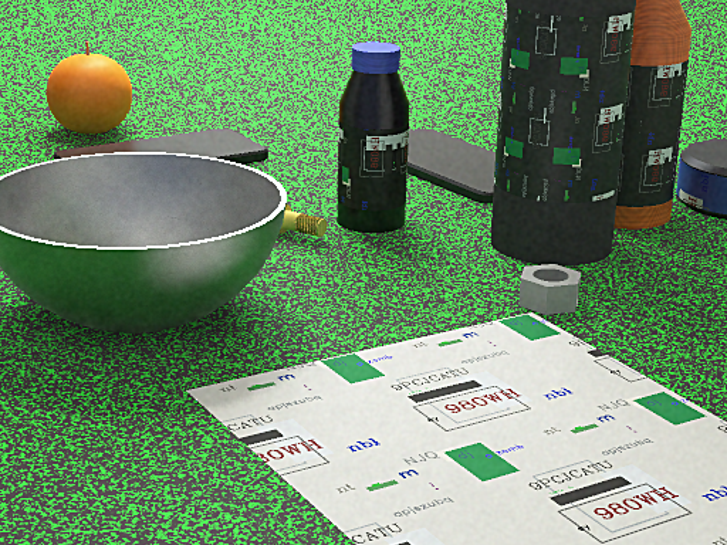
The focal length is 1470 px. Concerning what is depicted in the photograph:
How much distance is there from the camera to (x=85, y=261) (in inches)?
27.98

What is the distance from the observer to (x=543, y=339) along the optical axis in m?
0.777

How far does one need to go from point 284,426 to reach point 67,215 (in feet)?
0.771

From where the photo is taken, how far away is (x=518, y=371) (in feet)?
2.427

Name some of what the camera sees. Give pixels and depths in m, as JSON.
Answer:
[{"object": "bowl", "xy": [132, 217], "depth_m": 0.855}, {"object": "nut", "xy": [550, 288], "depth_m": 0.804}]

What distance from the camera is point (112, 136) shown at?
43.86 inches

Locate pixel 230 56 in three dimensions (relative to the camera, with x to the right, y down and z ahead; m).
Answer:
(-0.124, -0.202, 1.375)

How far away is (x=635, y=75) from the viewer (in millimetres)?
913

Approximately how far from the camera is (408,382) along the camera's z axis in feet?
2.376

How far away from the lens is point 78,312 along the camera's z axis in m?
0.741

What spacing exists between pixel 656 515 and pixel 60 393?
287mm

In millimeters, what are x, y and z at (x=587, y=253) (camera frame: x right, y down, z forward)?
(135, -12, 884)

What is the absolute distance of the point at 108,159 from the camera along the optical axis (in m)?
0.851

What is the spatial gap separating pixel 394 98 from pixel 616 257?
168 mm

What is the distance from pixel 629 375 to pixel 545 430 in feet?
0.264
